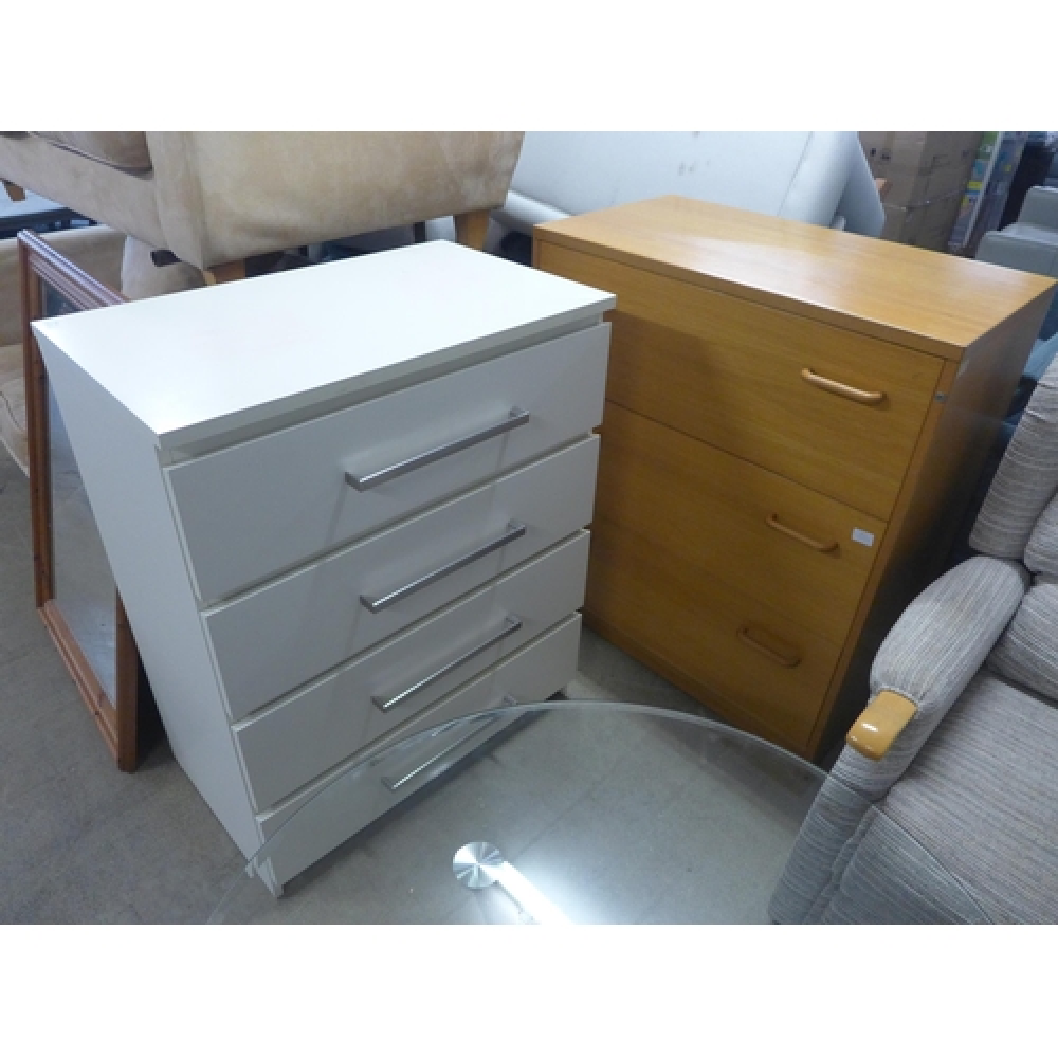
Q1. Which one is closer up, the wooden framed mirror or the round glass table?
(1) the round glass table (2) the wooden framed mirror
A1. (1)

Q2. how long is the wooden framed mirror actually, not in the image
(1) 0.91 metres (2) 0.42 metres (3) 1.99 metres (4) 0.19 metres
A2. (1)

